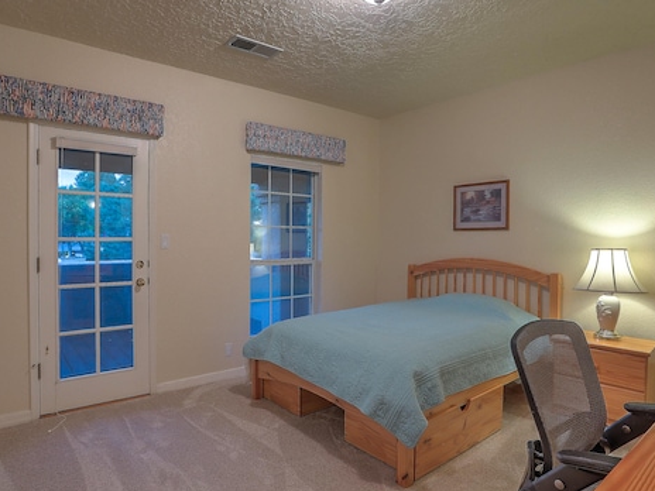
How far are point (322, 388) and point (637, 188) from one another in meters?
2.59

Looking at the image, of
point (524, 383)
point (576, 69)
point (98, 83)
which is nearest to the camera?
point (524, 383)

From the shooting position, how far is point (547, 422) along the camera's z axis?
1295 millimetres

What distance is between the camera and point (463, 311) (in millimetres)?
3322

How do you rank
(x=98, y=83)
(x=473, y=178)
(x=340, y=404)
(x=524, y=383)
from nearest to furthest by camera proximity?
1. (x=524, y=383)
2. (x=340, y=404)
3. (x=98, y=83)
4. (x=473, y=178)

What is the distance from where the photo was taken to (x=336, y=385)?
230 cm

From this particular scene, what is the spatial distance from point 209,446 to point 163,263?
4.70 ft

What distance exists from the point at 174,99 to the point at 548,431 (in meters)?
3.15

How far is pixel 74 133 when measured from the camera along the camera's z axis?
8.69 feet

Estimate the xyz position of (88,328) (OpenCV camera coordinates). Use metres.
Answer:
(-1.75, 0.60, 2.78)

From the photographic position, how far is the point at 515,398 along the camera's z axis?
10.7ft

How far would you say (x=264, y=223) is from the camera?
12.6 feet

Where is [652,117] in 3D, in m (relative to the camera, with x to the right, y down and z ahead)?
(2.19, -0.87, 2.96)

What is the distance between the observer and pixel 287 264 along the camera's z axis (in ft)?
13.2

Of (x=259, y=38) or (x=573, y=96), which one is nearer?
(x=259, y=38)

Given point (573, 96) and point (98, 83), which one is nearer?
point (98, 83)

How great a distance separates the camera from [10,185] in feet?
8.02

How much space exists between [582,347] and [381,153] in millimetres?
3454

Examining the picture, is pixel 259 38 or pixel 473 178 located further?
pixel 473 178

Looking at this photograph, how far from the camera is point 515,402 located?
3172mm

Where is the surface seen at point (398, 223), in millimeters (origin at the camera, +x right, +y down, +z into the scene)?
(752, -240, 4478)

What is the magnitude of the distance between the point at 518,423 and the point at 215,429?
2.00 m

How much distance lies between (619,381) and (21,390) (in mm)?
3862
